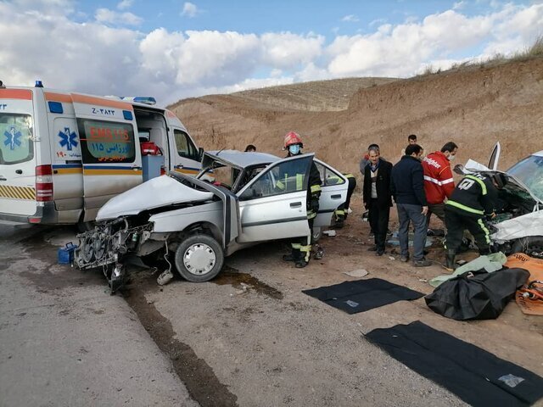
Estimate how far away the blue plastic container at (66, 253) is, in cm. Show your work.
Edge pixels: (69, 242), (69, 264)
Real span: about 32.8 cm
Apparent span = 264 - 242 = 22 px
Focal length: about 390 px
Depth = focal length * real span / apparent span = 390 * 32.8 / 22 = 581.5 cm
